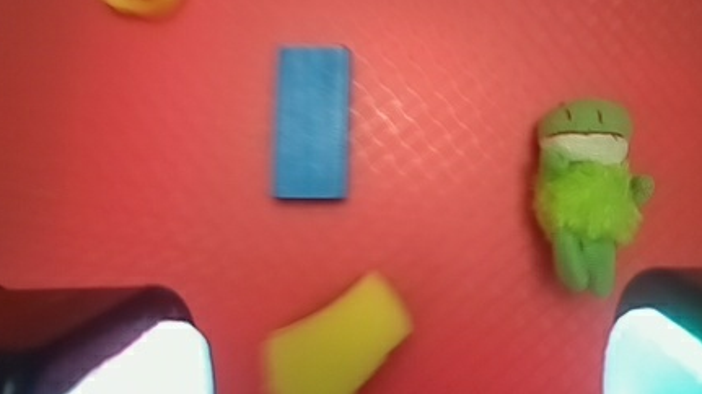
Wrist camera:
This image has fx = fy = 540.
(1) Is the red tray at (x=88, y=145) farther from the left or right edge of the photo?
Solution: right
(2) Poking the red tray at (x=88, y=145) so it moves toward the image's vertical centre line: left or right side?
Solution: left
